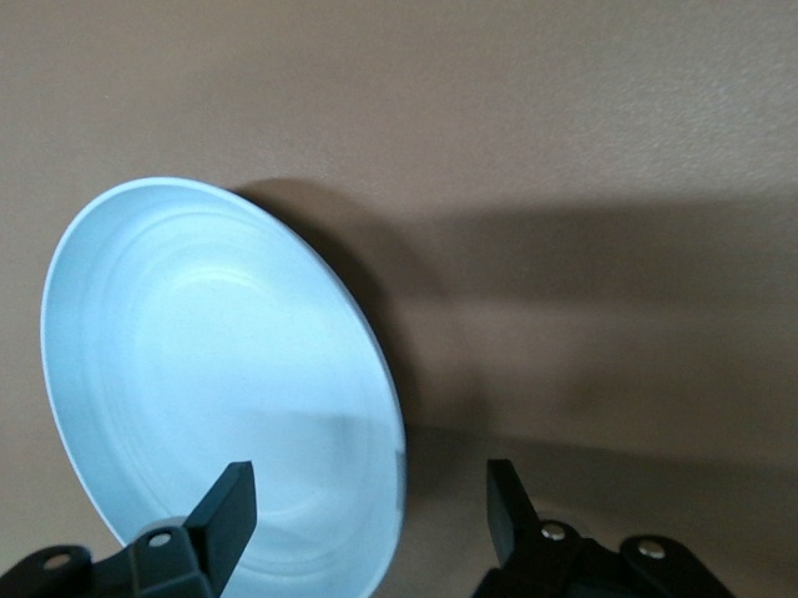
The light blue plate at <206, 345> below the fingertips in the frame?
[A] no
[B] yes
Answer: A
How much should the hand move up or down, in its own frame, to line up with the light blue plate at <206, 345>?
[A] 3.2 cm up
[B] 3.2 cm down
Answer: A
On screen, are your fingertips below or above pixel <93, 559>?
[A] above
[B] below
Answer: A
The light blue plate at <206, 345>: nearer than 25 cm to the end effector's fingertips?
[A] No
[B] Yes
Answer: B
